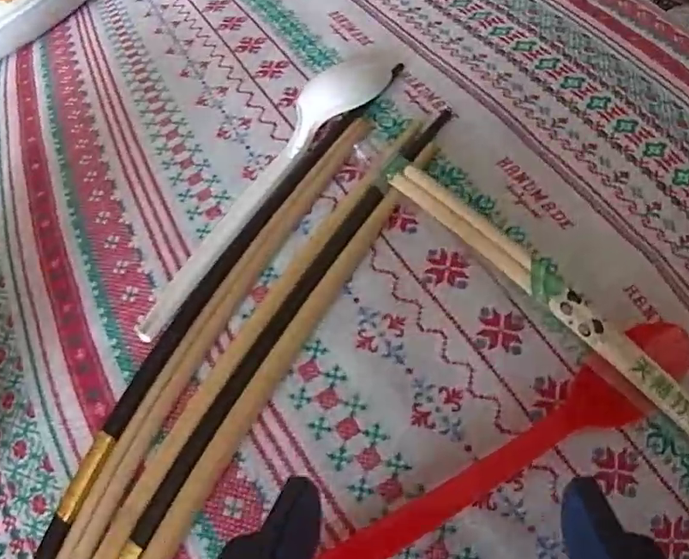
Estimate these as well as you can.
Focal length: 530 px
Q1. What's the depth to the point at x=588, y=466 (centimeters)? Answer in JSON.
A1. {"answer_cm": 13.3}

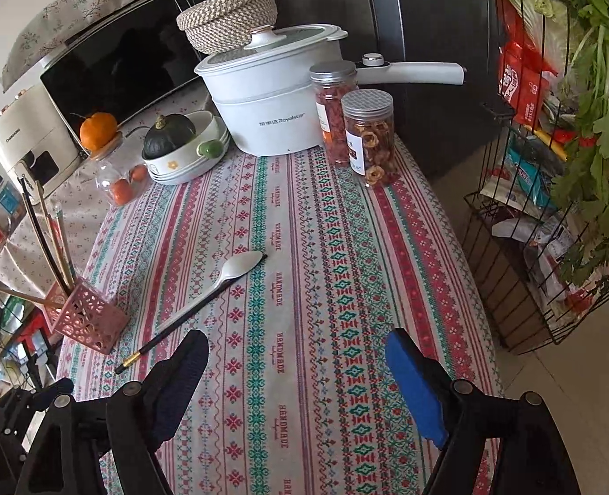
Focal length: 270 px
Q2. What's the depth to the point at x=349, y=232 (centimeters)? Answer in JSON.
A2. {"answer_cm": 30.8}

